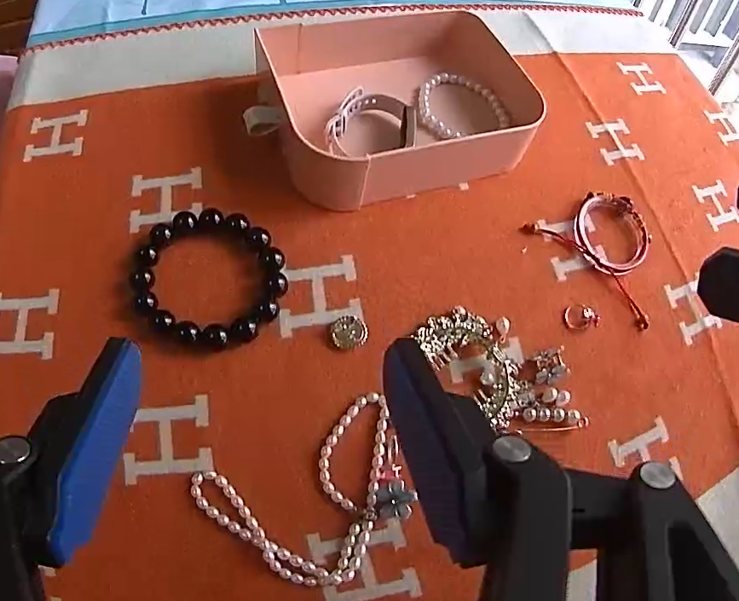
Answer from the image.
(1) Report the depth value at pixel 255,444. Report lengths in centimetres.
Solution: Close to 25.5 centimetres.
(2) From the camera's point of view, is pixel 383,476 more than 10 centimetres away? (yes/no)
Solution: Yes
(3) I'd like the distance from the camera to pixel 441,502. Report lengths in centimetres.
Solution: Pixel 441,502 sits about 8.5 centimetres away.
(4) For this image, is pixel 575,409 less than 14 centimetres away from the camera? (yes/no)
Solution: No
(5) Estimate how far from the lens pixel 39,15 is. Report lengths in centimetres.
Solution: Pixel 39,15 sits about 37.0 centimetres away.
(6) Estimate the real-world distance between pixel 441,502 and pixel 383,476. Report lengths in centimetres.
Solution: Roughly 18.0 centimetres in a straight line.
